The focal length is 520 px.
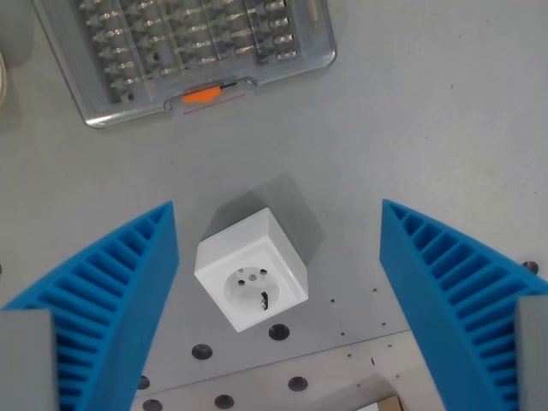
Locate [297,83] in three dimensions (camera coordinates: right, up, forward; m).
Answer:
(0.014, 0.087, 0.351)

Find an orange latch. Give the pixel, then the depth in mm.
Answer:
[202, 96], 336 mm

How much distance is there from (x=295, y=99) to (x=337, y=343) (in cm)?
21.7

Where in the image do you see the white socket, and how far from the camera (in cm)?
[251,269], 37.4 cm

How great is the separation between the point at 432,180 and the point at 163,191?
0.656ft

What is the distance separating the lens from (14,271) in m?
0.411

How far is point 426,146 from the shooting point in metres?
0.373

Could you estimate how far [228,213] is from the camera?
39.3 cm

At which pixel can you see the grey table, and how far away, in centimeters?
(428,111), 36.1 centimeters

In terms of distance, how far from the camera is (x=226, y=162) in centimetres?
37.5

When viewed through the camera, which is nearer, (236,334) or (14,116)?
(14,116)

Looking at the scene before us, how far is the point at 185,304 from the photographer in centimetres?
42.9

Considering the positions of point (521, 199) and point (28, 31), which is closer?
point (28, 31)

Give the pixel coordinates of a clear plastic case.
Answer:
[184, 51]

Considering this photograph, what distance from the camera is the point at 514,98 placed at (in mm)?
359

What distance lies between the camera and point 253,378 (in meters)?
0.466

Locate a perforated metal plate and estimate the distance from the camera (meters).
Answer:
[282,368], 0.461 meters

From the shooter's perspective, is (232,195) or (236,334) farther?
(236,334)

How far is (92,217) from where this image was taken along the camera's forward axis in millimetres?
392

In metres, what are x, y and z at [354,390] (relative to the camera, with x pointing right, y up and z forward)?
(0.071, -0.163, 0.473)

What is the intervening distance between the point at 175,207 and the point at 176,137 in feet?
0.182

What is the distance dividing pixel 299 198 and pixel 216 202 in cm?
6.3
